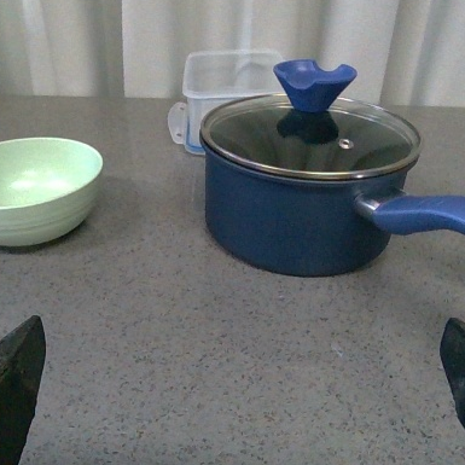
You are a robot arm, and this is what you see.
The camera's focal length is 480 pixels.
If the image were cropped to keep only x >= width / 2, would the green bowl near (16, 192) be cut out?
yes

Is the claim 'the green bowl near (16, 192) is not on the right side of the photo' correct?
yes

